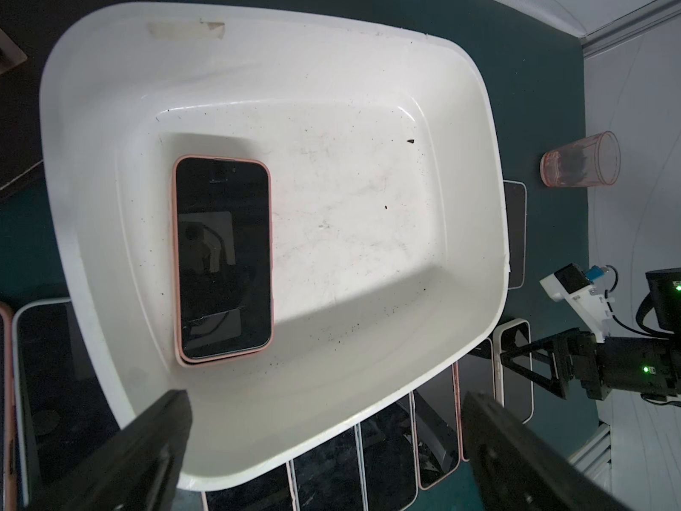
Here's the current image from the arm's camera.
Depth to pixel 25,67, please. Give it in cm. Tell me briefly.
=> The distance between the lens and pixel 25,67 is 16.6 centimeters.
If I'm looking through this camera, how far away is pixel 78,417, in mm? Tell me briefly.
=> From the viewpoint of this photo, pixel 78,417 is 197 millimeters away.
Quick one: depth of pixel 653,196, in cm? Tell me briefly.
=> The camera sees pixel 653,196 at a depth of 52.5 centimeters.
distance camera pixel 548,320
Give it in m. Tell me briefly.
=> The range from the camera to pixel 548,320 is 0.508 meters.
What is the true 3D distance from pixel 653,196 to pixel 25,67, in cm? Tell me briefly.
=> The distance of pixel 653,196 from pixel 25,67 is about 82.6 centimeters.
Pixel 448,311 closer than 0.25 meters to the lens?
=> no
